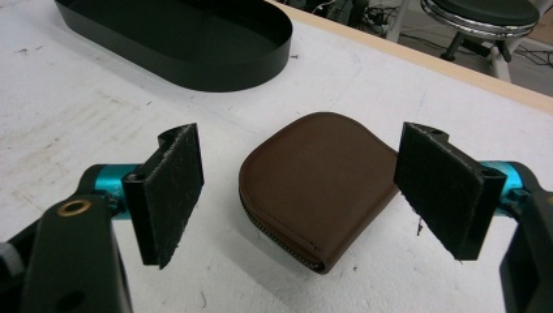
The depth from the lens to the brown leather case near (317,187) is 17.3 cm.
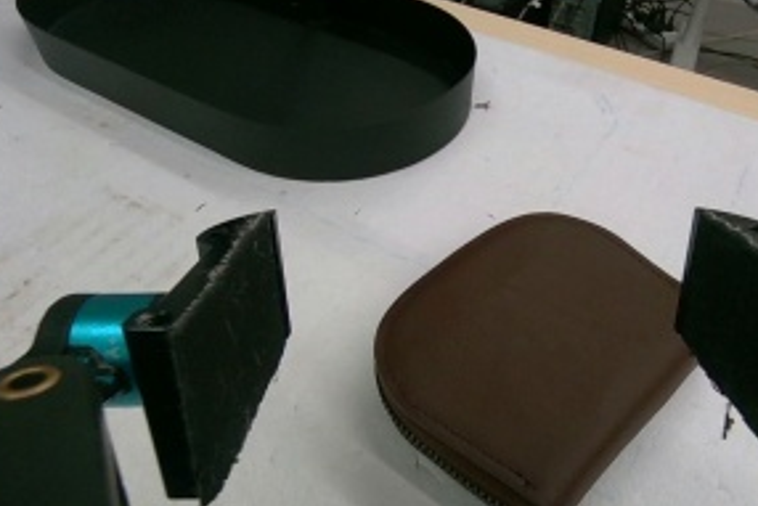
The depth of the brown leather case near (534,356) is 17.8 cm.
